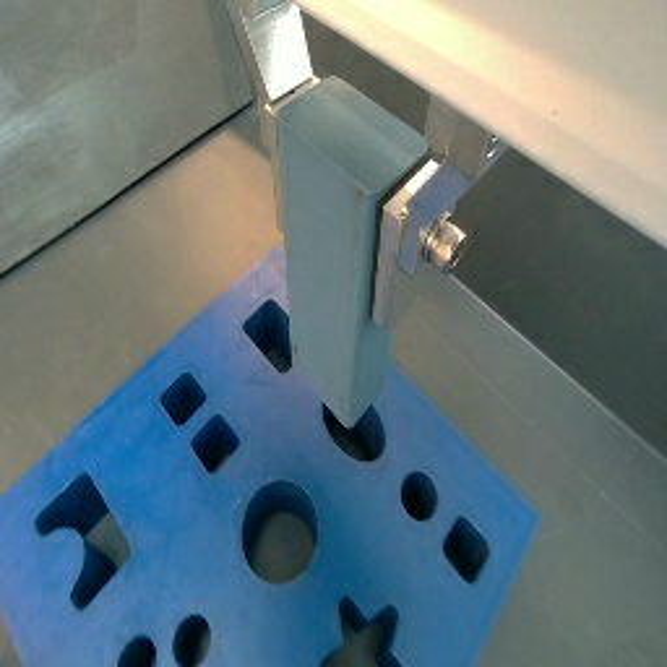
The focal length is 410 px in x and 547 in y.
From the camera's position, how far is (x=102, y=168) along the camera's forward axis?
1.275 feet

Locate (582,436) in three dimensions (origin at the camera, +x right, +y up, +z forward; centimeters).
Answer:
(20.3, -6.1, 31.9)

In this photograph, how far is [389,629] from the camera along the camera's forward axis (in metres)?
0.218

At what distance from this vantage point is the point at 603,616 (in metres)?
0.264

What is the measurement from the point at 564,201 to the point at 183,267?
31.6cm

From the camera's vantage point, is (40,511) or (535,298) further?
(535,298)

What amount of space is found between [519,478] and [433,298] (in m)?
0.134

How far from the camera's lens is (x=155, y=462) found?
23.9cm

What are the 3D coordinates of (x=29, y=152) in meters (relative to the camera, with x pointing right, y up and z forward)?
(-0.261, 0.120, 0.356)

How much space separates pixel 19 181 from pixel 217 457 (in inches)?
10.36

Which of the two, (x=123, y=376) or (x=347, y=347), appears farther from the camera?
(x=123, y=376)

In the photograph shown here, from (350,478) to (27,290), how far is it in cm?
30.5

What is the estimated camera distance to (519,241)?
0.333 m

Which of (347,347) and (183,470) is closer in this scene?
(347,347)

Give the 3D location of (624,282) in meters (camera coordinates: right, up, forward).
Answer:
(0.218, 0.028, 0.295)

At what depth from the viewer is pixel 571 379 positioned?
1.116 ft

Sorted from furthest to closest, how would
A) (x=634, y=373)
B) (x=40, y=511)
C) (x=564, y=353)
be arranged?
(x=564, y=353) > (x=634, y=373) > (x=40, y=511)

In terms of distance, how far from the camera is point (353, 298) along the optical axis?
5.25 inches

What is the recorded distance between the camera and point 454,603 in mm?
216

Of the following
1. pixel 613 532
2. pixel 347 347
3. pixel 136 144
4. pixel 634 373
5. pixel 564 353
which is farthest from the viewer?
pixel 136 144

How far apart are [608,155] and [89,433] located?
0.881ft

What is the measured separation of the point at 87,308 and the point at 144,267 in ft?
0.176

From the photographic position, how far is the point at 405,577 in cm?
22.0
